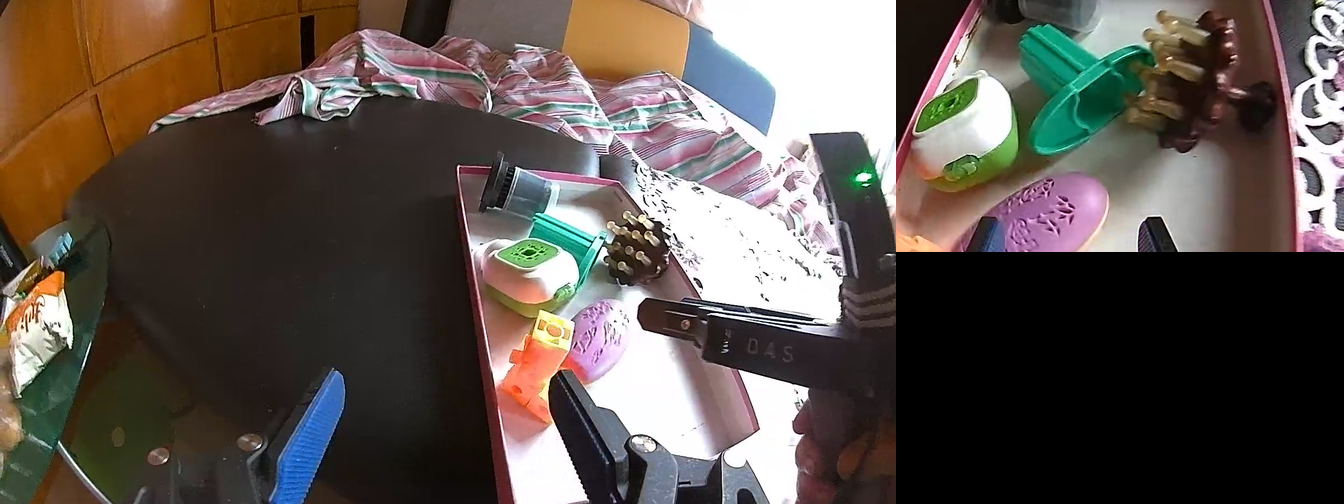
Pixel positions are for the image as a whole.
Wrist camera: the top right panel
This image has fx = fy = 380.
<question>What distance is the shallow pink-rimmed cardboard tray at pixel x=1269, y=38 from the camera at?</question>
<answer>approximately 17.1 centimeters</answer>
<question>What distance is the brown wooden pegged massager at pixel x=1195, y=87 from the camera at?</question>
<answer>approximately 14.3 centimeters</answer>
<question>What distance is the white-and-green rounded plastic case at pixel x=966, y=134 from the camera at?</question>
<answer>approximately 16.0 centimeters</answer>
<question>What distance is the teal plastic reel at pixel x=1080, y=94 from the camera at?</question>
<answer>approximately 17.5 centimeters</answer>
